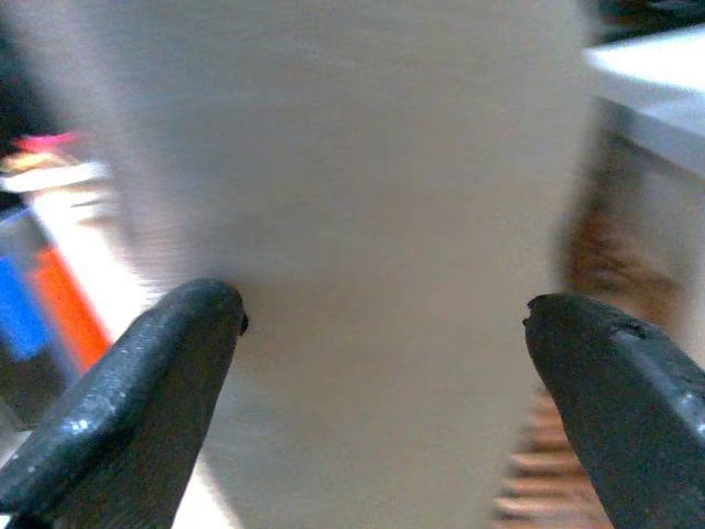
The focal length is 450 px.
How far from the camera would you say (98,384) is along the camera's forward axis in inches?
2.37

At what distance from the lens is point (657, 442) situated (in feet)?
0.217

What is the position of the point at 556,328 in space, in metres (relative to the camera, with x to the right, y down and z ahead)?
(0.038, 0.012, 0.083)

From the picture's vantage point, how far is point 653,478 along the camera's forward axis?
0.067 meters

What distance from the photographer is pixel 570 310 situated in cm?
8.7

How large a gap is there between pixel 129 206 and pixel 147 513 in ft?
0.194

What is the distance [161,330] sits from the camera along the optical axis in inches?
2.76

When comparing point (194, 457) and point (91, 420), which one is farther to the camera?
point (194, 457)

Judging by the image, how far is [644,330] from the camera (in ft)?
0.258

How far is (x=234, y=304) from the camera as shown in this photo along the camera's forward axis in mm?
100

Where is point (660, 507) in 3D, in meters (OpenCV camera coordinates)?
(0.045, 0.036, 0.066)

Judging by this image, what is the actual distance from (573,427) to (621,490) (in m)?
0.010

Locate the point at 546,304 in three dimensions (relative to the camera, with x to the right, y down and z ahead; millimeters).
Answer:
(43, 10, 100)

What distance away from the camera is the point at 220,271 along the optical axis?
0.099m

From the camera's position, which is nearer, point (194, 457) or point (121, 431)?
point (121, 431)

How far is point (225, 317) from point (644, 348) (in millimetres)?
79

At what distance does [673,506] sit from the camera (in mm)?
63

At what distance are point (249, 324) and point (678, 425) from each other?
0.265 ft

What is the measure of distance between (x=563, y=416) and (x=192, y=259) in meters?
0.078
